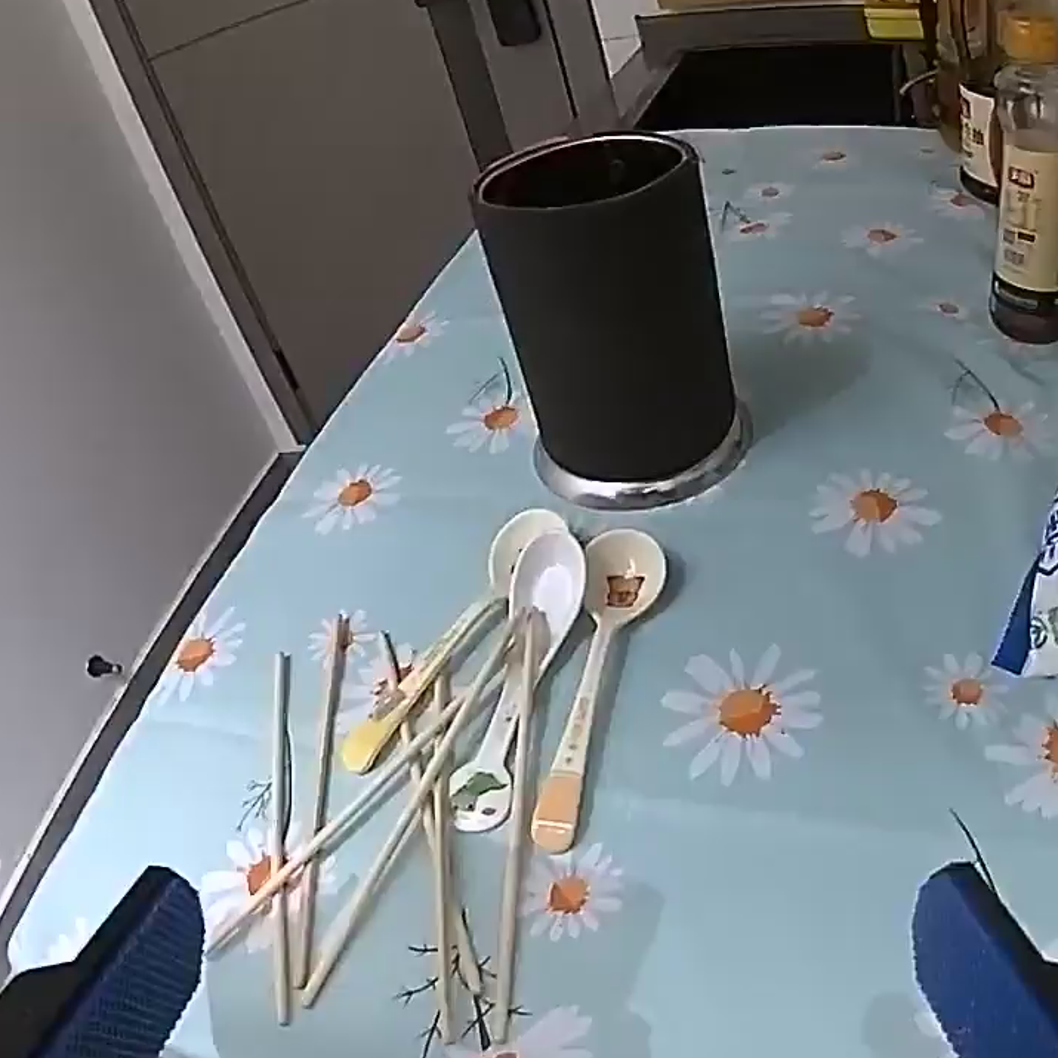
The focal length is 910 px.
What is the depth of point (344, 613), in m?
0.461
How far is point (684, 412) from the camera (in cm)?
43.6
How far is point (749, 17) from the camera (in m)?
1.061
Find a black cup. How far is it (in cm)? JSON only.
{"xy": [600, 225], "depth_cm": 35.4}
